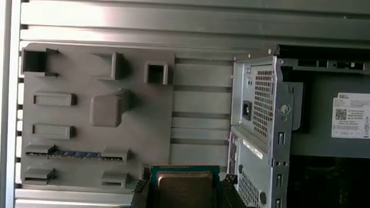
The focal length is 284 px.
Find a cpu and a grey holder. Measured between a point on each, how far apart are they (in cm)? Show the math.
Cpu: pixel (184, 199), depth ≈ 15.1 cm
Grey holder: pixel (98, 115), depth ≈ 27.5 cm
Offset in the image plane ≈ 8.2 cm
Depth offset = 27.5 − 15.1 = 12.4 cm
Total distance = √(offset in the image plane² + depth offset²) = √(8.2² + 12.4²) = 14.9 cm
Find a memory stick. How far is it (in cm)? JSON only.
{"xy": [76, 153], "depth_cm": 41.2}
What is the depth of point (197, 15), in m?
0.420
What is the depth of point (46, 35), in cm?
42.0
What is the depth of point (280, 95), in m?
0.250
